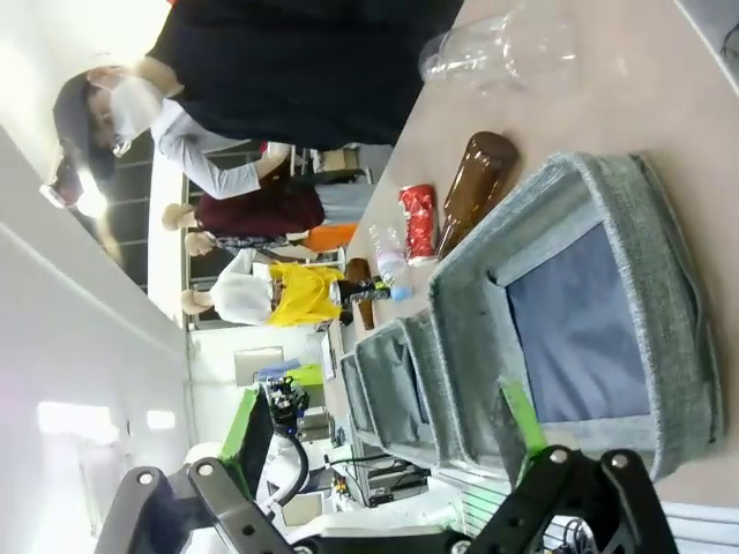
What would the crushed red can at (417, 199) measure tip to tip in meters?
0.120
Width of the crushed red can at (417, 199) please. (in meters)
0.046
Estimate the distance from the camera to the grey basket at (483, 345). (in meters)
0.474
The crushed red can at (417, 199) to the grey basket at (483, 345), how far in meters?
0.262
